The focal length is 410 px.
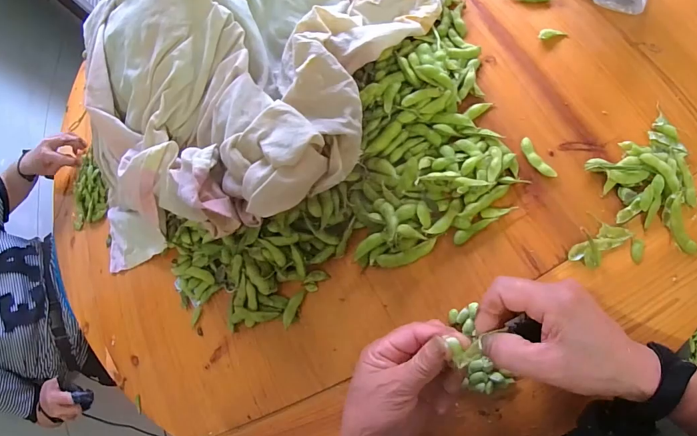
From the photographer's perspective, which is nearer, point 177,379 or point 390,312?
point 390,312

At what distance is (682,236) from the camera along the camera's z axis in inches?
10.84

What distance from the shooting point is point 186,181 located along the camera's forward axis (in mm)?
320

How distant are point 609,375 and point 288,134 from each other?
0.965ft

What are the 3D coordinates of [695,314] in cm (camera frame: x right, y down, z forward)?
(30.6, 9.3, 26.5)

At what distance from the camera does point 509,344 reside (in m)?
0.25

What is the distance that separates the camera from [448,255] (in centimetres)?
36.1

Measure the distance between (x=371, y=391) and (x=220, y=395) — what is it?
225mm

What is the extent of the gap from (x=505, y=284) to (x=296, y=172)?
0.588ft

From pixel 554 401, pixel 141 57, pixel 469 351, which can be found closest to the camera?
pixel 469 351

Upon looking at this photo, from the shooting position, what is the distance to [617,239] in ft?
1.00

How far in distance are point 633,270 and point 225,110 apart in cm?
38.7

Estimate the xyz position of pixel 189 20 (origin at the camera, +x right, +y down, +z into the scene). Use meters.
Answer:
(-0.177, -0.198, 0.370)

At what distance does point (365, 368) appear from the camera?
296 mm

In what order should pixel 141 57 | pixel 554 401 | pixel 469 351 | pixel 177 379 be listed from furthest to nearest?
pixel 177 379 > pixel 141 57 > pixel 554 401 > pixel 469 351

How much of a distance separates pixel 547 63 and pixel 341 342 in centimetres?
35.3

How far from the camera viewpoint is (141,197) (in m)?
0.38

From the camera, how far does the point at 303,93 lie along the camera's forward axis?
0.34 meters

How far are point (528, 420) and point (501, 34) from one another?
0.40 m

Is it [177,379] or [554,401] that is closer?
[554,401]

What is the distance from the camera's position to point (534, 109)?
365 millimetres

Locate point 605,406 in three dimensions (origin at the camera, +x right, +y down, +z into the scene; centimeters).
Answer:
(19.4, 15.5, 25.4)
